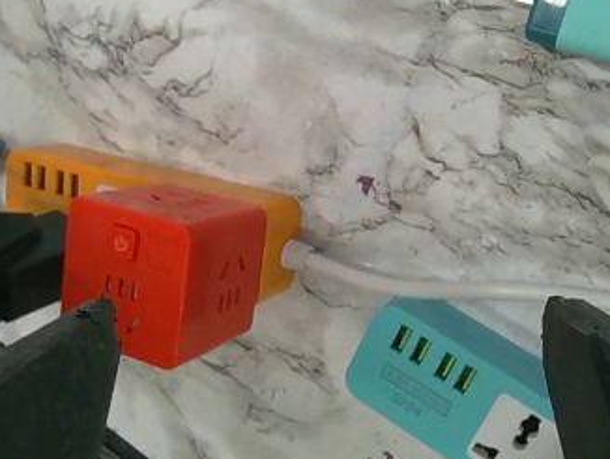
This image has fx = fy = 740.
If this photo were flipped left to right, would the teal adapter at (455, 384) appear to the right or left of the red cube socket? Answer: Left
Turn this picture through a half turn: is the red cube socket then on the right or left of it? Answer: Right
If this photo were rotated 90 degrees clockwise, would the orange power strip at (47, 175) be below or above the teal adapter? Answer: Above
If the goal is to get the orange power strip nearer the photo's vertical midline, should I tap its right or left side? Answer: Left
